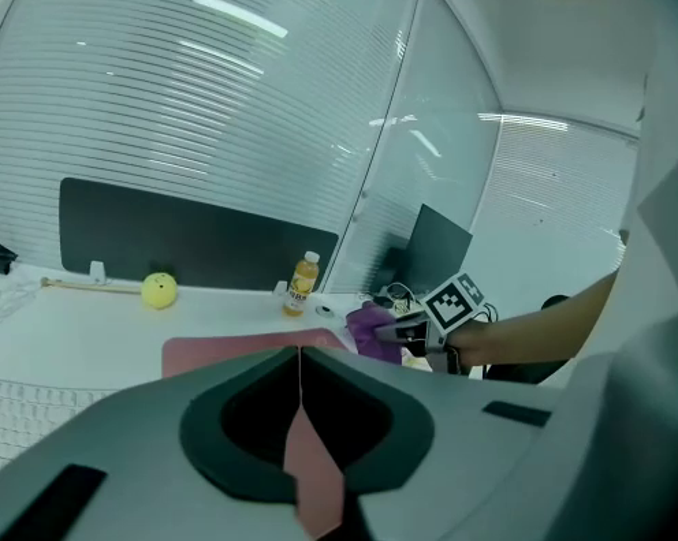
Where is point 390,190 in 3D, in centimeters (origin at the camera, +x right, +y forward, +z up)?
(21.6, 80.9, 32.1)

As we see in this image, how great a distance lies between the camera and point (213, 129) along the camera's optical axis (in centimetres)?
35.8

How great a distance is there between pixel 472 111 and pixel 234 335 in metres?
1.62

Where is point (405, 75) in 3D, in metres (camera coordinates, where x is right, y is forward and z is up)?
(0.291, 0.596, 0.728)

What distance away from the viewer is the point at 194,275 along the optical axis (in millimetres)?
468

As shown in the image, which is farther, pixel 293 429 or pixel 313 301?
pixel 313 301

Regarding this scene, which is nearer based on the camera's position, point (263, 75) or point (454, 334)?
point (454, 334)

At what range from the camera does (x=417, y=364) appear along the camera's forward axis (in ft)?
2.00

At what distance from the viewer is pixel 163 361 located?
10.83 inches

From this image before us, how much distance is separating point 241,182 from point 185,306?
0.35 metres

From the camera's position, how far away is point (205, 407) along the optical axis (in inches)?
1.97

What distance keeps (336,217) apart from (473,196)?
1248mm

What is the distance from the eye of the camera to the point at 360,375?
82mm

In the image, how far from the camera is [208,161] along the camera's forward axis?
0.39 m

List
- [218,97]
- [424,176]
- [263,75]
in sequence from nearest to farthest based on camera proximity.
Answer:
[218,97], [263,75], [424,176]

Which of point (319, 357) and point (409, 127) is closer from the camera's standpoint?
point (319, 357)

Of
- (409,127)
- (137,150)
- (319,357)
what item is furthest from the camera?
(409,127)

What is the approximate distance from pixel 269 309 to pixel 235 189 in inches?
13.92

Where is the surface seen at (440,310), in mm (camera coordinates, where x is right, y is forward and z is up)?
(154, 306, -62)

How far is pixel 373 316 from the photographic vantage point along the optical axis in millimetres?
423

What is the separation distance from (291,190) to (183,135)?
0.32 meters

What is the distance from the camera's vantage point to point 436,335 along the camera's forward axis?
0.31 m

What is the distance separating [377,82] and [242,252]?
72.7cm
